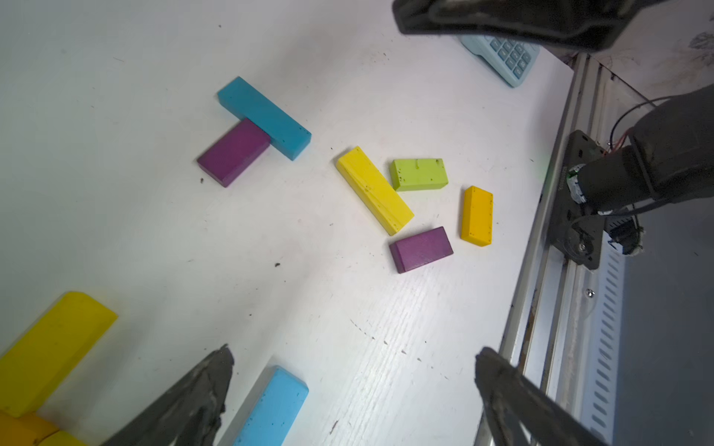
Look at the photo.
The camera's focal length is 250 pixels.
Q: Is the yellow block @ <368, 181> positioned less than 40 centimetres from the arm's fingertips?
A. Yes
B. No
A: A
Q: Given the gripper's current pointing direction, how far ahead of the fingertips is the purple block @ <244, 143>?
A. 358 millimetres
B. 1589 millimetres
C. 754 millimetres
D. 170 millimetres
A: D
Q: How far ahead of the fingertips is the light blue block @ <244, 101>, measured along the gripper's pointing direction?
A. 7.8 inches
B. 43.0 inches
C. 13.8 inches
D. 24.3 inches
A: A
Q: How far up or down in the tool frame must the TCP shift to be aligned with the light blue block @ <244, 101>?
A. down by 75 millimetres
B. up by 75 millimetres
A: B
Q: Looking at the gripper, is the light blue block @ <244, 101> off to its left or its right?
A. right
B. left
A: B
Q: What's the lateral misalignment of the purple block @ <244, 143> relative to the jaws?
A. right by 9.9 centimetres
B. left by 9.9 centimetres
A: B
